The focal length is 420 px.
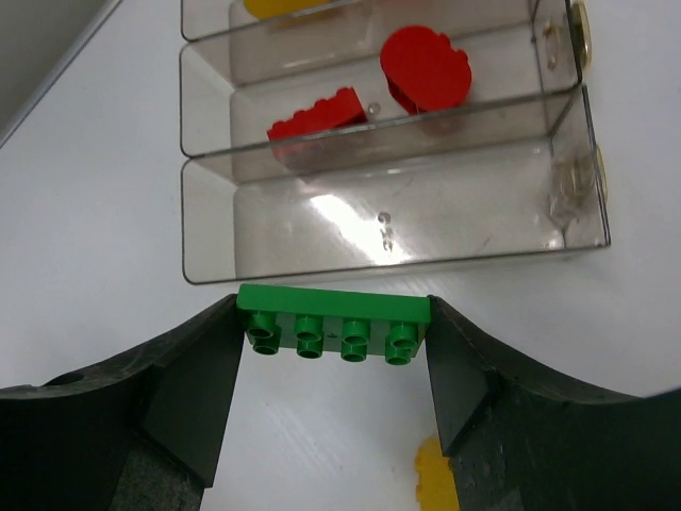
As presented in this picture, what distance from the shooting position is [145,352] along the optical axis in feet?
0.303

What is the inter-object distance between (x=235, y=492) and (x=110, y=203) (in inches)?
9.55

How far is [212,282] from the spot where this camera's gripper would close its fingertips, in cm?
13.1

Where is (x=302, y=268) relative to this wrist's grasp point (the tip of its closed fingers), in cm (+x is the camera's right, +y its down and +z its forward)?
(-2.7, -0.8, 14.1)

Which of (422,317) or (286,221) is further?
(286,221)

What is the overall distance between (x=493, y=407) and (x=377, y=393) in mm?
202

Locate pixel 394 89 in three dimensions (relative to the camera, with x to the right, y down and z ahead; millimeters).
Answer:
(29, -106, 271)

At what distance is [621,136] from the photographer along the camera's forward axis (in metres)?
0.251

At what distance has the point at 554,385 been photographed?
7.2cm

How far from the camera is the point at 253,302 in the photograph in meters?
0.135

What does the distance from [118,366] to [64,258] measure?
0.325 metres

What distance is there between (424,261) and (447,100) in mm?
99

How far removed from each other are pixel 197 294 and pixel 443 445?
0.786ft

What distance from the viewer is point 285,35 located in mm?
266

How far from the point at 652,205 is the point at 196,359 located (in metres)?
0.263

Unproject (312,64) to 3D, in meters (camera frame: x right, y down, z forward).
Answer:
(-0.027, -0.135, 0.299)

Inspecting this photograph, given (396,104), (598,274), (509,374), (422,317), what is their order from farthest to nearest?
1. (396,104)
2. (598,274)
3. (422,317)
4. (509,374)

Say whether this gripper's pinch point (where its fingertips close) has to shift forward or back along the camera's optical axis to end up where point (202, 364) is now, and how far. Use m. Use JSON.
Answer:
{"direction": "back", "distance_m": 0.044}

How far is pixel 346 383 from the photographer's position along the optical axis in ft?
0.900

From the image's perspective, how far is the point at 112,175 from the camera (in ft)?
1.122

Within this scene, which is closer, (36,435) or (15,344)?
(36,435)

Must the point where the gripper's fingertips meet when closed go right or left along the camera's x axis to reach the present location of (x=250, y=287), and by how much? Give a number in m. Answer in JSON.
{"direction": "left", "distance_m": 0.027}

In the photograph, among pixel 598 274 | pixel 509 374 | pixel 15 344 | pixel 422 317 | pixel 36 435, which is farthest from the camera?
pixel 15 344

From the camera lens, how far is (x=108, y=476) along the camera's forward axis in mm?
67

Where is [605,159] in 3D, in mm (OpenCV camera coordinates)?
(156, -57, 252)

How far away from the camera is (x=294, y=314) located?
5.30 inches

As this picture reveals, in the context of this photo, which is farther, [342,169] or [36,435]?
[342,169]
